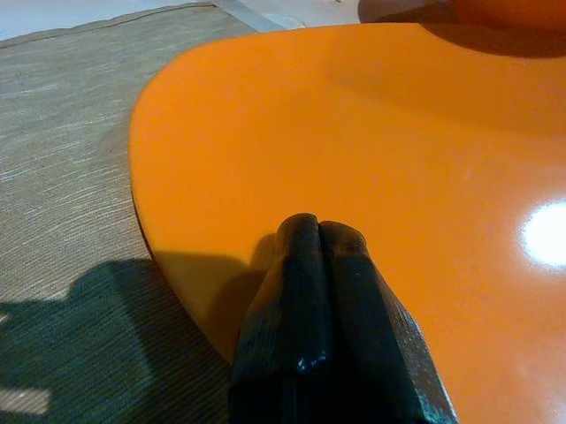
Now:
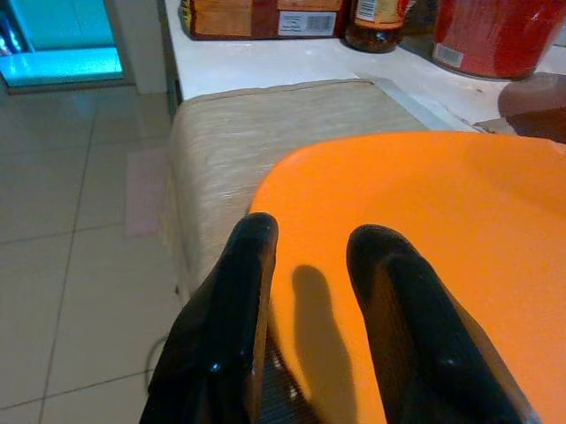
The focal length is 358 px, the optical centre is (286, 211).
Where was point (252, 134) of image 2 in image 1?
[52, 89]
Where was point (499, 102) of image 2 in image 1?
[358, 9]
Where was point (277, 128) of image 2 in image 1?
[89, 75]
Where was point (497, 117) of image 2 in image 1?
[357, 21]
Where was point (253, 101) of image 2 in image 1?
[55, 46]
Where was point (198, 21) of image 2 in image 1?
out of view
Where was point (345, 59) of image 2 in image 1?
out of view
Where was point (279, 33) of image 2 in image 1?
out of view
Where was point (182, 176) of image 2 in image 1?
out of view
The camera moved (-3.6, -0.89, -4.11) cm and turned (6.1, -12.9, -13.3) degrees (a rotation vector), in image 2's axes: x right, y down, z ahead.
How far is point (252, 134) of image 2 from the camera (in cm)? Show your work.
In image 1: (52, 89)
Lens distortion: small
Corrected for the turn = (52, 89) rotated by (-6.1, 12.9, 13.3) degrees = (183, 105)
Shift in x = 183 - 252 = -69 px
Pixels from centre = 183 - 286 = -103 px
Depth = (focal length · move right - pixels from centre · move ahead) / shift = (358 · (-3.6) - (-103) · (-4.11)) / (-69) = (-1288.8 - 423.33) / (-69) = -1712.13 / (-69) = 24.8 cm
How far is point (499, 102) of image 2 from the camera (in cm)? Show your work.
In image 1: (358, 9)
Lens distortion: small
Corrected for the turn = (358, 9) rotated by (-6.1, 12.9, 13.3) degrees = (484, 73)
Shift in y = 73 - 102 = -29 px
Pixels from centre = 73 - 211 = -138 px
Depth = (focal length · move down - pixels from centre · move ahead) / shift = (358 · (-0.89) - (-138) · (-4.11)) / (-29) = (-318.62 - 567.18) / (-29) = -885.8 / (-29) = 30.5 cm
